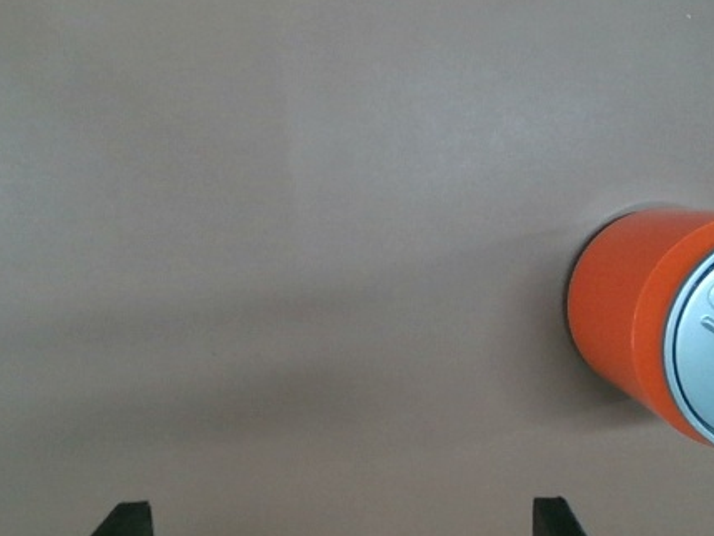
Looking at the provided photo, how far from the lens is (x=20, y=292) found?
2.139ft

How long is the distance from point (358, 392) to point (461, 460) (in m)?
0.13

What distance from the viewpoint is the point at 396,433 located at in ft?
2.15

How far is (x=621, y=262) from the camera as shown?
20.57 inches

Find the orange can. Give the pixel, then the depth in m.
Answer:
(683, 338), 0.429 m

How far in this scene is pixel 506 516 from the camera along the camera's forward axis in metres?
0.66

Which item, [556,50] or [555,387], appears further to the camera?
[555,387]

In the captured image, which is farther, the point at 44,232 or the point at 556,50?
the point at 44,232

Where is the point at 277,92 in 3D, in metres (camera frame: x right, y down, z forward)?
(-0.075, -0.167, 0.618)

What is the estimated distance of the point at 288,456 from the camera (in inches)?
26.10

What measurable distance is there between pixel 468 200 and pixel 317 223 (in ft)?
0.49

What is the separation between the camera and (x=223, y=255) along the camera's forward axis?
0.64 metres

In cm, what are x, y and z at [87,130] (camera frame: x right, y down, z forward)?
(-25.8, -13.2, 63.0)

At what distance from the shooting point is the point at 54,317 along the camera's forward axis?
65.4 centimetres

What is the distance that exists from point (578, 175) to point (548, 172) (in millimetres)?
30

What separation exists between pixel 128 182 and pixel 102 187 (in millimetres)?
27

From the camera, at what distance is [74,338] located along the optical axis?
2.151ft

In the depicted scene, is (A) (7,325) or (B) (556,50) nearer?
(B) (556,50)
